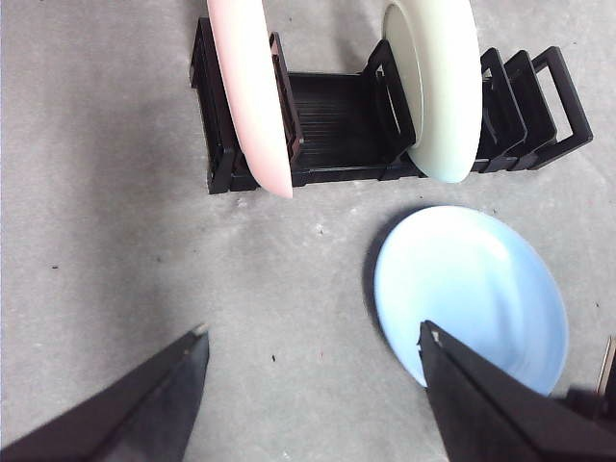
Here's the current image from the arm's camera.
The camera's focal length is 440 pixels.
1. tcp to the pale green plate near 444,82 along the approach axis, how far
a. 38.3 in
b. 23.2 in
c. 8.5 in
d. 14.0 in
c.
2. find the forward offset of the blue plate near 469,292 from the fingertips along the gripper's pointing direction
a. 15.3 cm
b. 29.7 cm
b.
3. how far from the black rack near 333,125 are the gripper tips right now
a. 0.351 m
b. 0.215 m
a.
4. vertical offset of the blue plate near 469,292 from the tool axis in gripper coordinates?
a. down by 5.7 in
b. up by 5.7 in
a.
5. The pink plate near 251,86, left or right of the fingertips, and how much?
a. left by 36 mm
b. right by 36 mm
a.
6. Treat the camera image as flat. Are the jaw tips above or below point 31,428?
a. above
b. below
a.
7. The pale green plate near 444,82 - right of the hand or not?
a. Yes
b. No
a.
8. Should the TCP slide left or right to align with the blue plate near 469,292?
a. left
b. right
b.
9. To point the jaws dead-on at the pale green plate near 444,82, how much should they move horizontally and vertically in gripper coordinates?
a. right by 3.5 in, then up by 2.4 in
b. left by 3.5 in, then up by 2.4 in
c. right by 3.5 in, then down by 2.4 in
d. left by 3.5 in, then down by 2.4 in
a.
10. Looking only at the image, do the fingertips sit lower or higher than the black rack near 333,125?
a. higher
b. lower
b.
